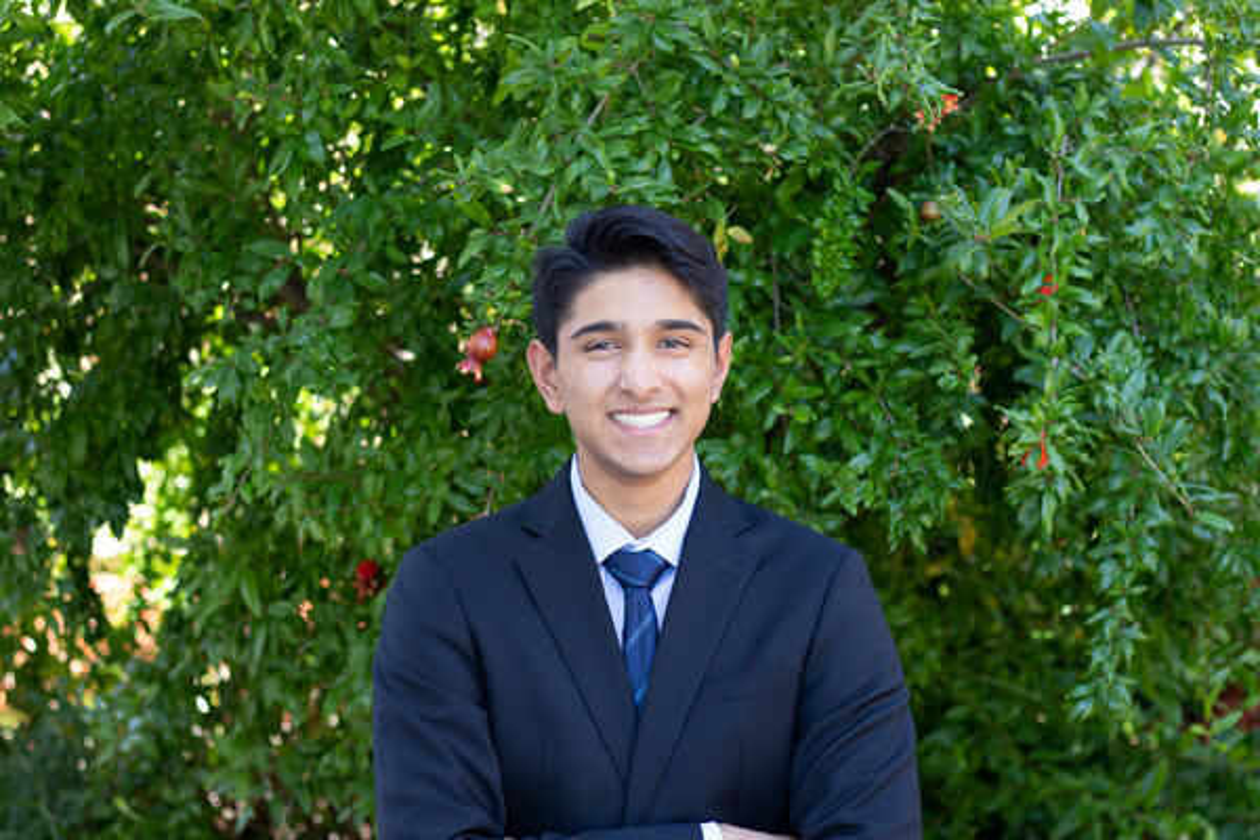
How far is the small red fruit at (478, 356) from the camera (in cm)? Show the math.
Edge pixels: (492, 326), (465, 375)
True size ≈ 9.6 cm
Size in pixels = √((492 − 465)² + (375 − 326)²) = 56 px
Focal length ≈ 1430 px
Depth = focal length × true size / size in pixels = 1430 × 9.6 / 56 = 245.1 cm
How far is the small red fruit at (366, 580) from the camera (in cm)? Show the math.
Edge pixels: (364, 559), (362, 601)
True size ≈ 8.8 cm
Size in pixels = √((364 − 362)² + (601 − 559)²) = 42 px
Depth = focal length × true size / size in pixels = 1430 × 8.8 / 42 = 299.6 cm
